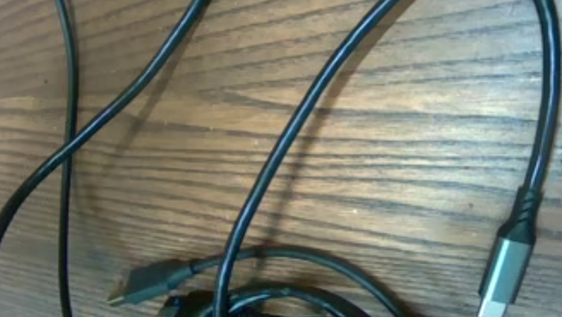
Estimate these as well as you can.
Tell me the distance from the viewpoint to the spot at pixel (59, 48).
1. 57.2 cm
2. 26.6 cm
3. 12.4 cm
2
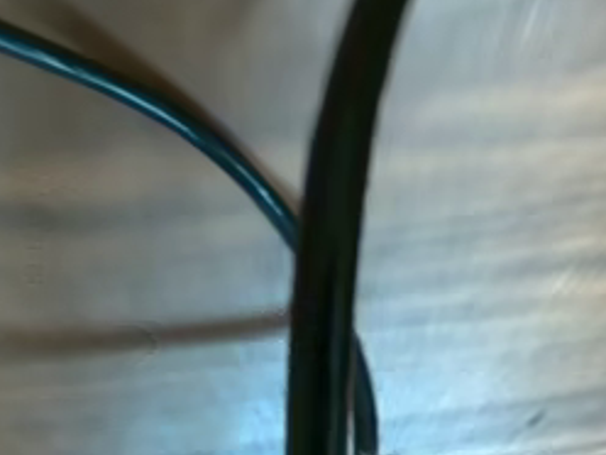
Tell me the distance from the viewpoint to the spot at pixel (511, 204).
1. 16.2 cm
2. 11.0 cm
1
